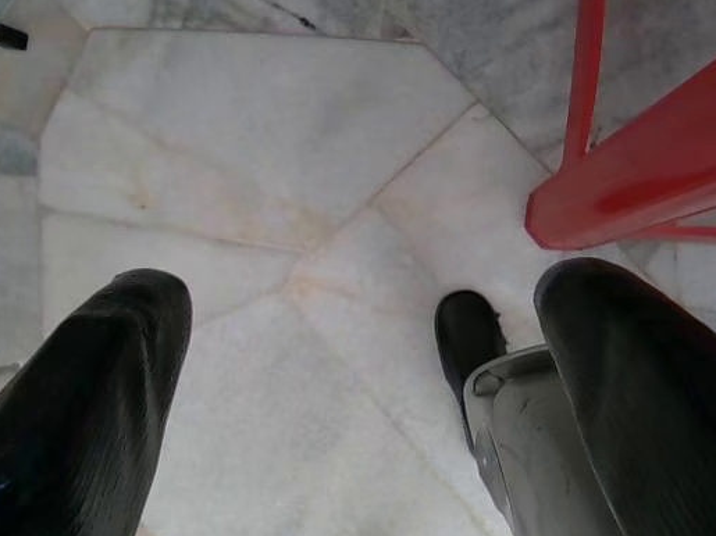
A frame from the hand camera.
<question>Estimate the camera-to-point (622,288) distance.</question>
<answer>8.6cm.</answer>
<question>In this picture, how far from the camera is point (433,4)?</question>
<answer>64.9cm.</answer>
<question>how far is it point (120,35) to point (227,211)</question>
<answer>26.3cm.</answer>
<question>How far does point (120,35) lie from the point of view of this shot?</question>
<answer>68.5cm.</answer>
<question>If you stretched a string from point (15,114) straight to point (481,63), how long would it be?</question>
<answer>58.3cm.</answer>
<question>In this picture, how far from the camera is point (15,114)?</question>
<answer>70.1cm.</answer>
